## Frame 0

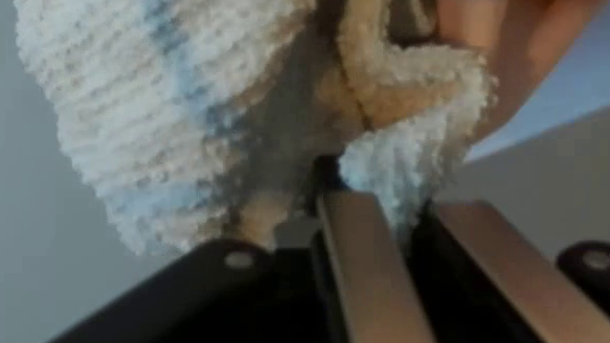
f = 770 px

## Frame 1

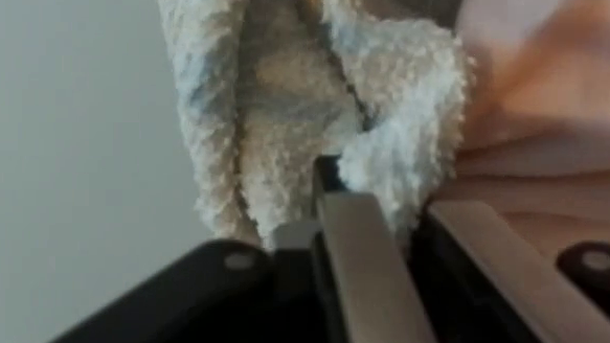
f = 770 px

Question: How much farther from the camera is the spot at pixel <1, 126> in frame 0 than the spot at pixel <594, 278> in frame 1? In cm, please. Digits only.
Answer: 69

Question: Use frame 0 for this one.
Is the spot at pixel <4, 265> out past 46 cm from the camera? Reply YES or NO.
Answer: YES

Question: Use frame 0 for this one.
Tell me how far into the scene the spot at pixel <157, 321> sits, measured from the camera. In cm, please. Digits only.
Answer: 10

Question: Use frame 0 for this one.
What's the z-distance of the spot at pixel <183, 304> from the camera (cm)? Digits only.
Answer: 11

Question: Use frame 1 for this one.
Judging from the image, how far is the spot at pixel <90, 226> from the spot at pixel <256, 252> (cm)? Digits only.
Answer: 45

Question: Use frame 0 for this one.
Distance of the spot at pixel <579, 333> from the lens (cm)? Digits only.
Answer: 10

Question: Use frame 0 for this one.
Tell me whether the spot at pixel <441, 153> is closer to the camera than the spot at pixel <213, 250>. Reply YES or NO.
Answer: NO

